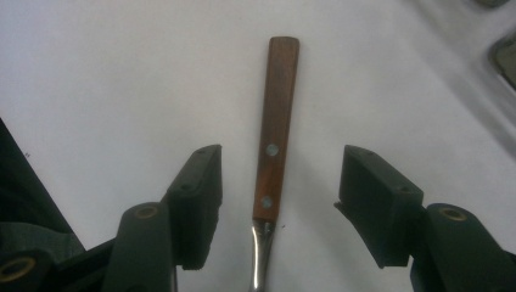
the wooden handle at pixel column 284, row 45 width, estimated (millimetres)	14
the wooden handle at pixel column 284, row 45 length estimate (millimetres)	100
